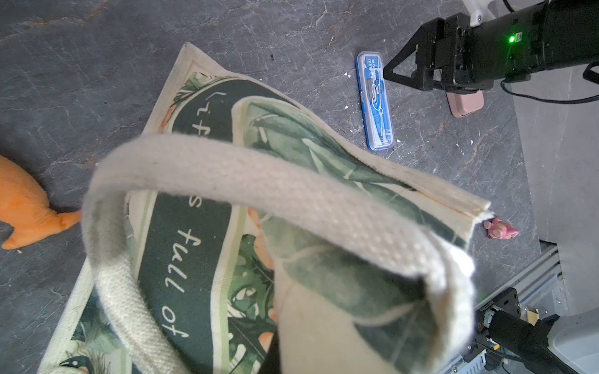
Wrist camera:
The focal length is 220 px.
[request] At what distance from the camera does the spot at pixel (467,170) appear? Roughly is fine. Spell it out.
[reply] four hundred sixty-five millimetres
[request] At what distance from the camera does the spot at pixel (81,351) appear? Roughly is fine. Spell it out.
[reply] two hundred fifty-two millimetres
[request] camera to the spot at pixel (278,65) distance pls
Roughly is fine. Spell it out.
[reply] three hundred twenty-four millimetres
